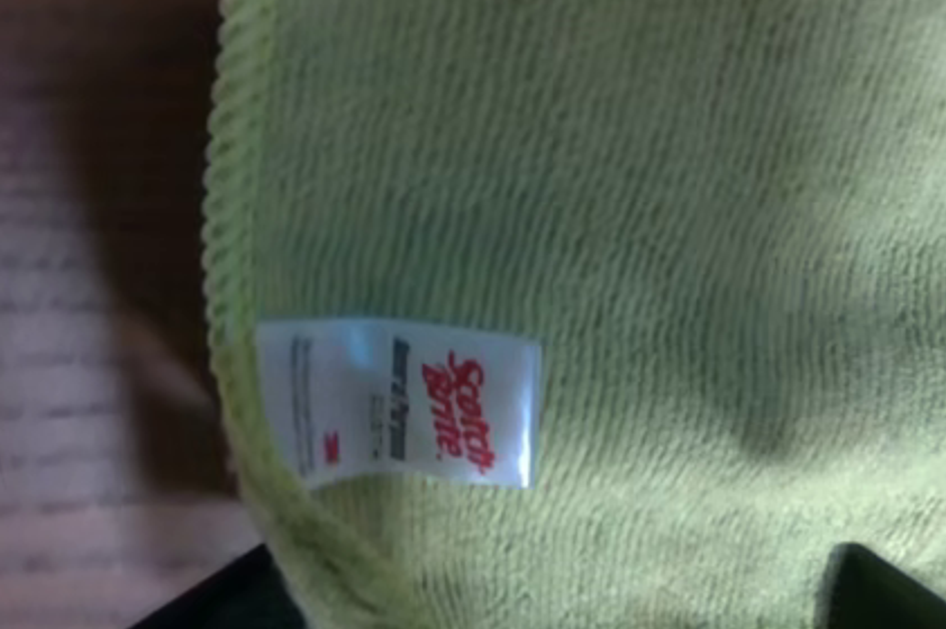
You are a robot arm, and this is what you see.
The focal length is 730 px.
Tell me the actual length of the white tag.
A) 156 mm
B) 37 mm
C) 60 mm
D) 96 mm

B

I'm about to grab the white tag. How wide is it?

21 mm.

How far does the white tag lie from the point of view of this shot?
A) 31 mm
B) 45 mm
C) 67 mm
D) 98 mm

D

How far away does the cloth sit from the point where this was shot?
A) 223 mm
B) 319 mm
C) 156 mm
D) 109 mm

D

